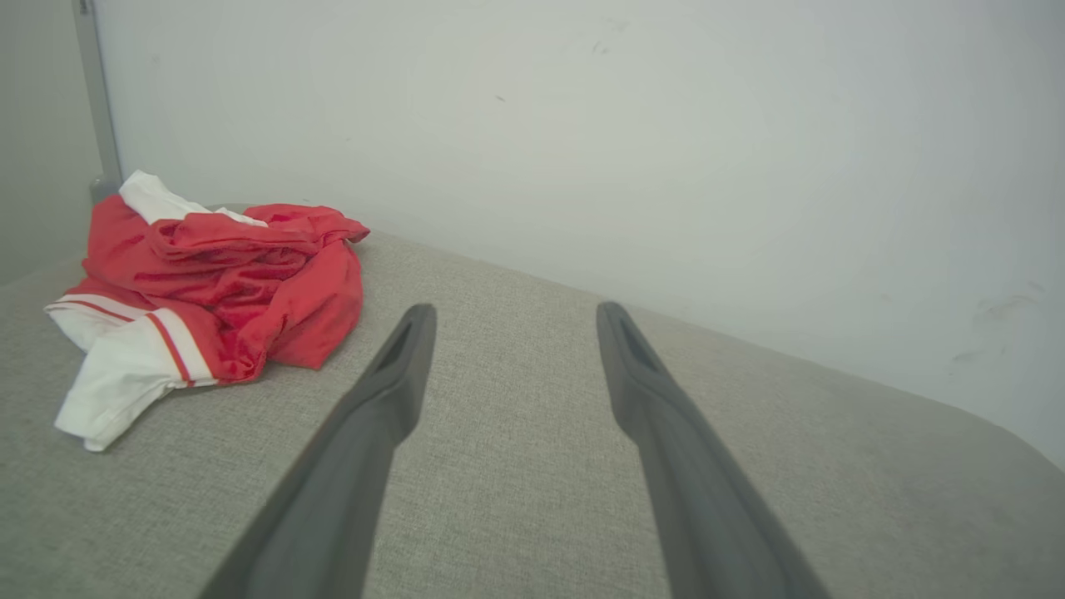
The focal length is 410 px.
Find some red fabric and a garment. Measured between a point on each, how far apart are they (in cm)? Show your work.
Red fabric: at (260, 284), depth ≈ 26.9 cm
Garment: at (220, 292), depth ≈ 25.6 cm
Difference across the image ≈ 1.9 cm
Depth difference = 26.9 − 25.6 = 1.3 cm
Distance = √(difference across the image² + depth difference²) = √(1.9² + 1.3²) = 2.3 cm
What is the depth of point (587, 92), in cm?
53.3
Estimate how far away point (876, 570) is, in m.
0.250
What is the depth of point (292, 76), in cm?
56.4
